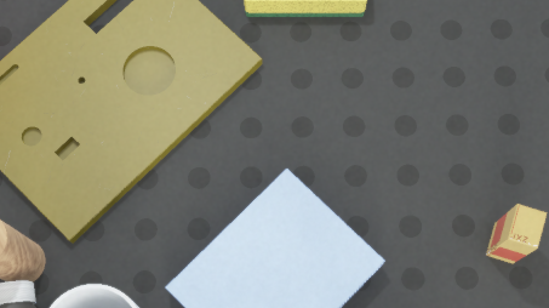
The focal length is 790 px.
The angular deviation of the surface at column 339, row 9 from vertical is 1°.
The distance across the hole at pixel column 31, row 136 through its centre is 0.014 m.
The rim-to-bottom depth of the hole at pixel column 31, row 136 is 0.004 m.
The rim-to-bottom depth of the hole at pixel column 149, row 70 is 0.005 m.
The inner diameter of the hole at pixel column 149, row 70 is 0.037 m.
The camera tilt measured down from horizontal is 72°.
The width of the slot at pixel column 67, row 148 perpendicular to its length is 0.009 m.
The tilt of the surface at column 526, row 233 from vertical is 90°.
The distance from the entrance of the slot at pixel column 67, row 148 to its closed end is 0.007 m.
